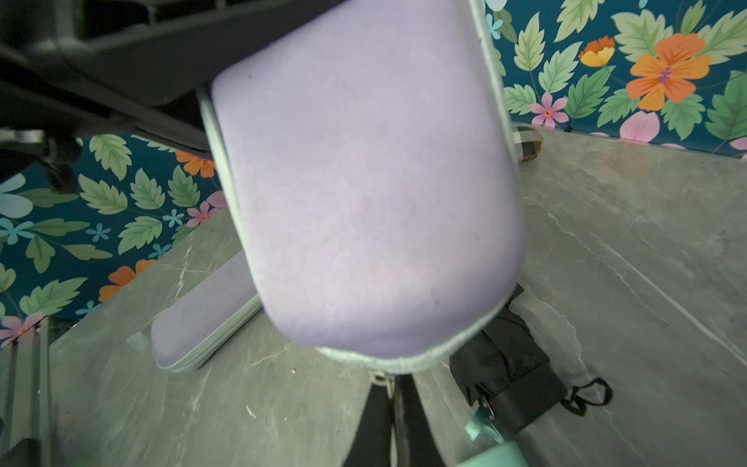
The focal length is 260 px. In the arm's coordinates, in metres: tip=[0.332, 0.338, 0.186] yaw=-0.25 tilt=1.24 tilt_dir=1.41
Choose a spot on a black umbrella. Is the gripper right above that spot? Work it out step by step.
Black umbrella: pixel (509, 376)
Going straight down, the gripper lands at: (387, 376)
Error right in the picture ≈ 0.063 m
Error up in the picture ≈ 0.032 m
Picture right, in the arm's axes = (cos(yaw), sin(yaw)) = (cos(-0.25), sin(-0.25)) = (0.969, -0.247)
Picture up, in the arm's axes = (-sin(yaw), cos(yaw)) = (0.247, 0.969)
Move = error right * picture right + error up * picture up = 0.063 * (0.969, -0.247) + 0.032 * (0.247, 0.969) = (0.069, 0.015) m
New position = tip + move = (0.332, 0.338) + (0.069, 0.015) = (0.401, 0.353) m
Length of the move = sqrt(0.069^2 + 0.015^2) = 0.071 m
Lined up (within 0.02 m)? 0.071 >= 0.02, so no
